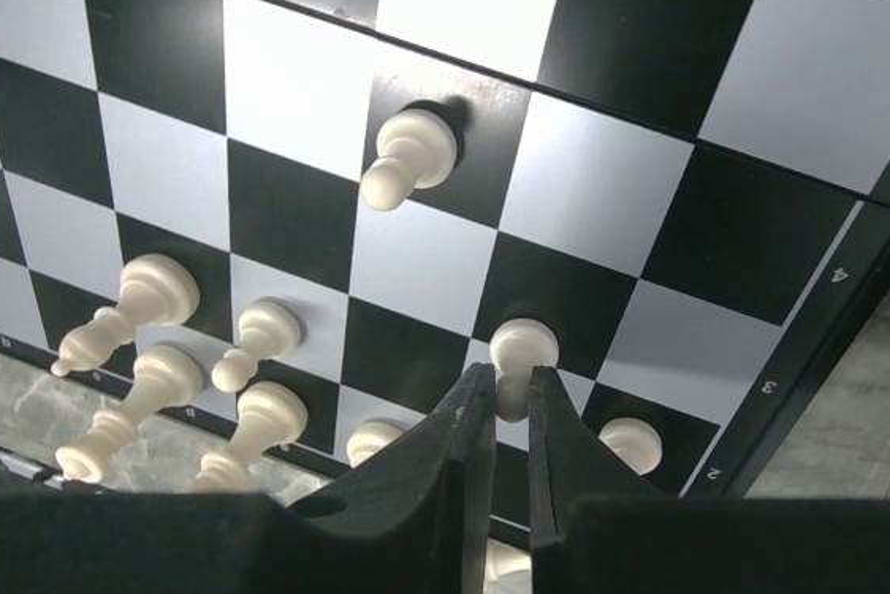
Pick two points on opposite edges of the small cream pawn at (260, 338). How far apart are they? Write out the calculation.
Real size ≈ 2.5 cm
Edge pixels: (214, 385), (288, 311)
Size in pixels = sqrt((288 - 214)^2 + (385 - 311)^2) = 105 px
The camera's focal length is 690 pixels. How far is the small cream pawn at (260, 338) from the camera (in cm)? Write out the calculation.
Depth = focal length * real size / size in pixels = 690 * 2.5 / 105 = 16.4 cm
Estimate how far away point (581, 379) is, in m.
0.17
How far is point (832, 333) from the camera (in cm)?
14.2
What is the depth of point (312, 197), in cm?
15.3
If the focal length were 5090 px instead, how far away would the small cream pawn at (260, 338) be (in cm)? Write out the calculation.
Depth = focal length * real size / size in pixels = 5090 * 2.5 / 105 = 121.2 cm
